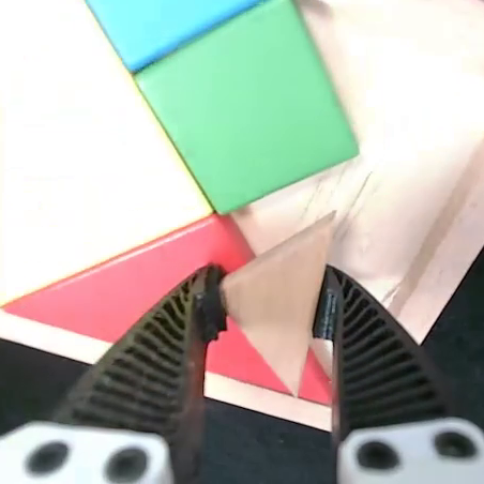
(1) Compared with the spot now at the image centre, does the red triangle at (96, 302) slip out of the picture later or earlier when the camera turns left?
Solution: Later.
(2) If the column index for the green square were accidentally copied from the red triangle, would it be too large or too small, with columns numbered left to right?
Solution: Too small.
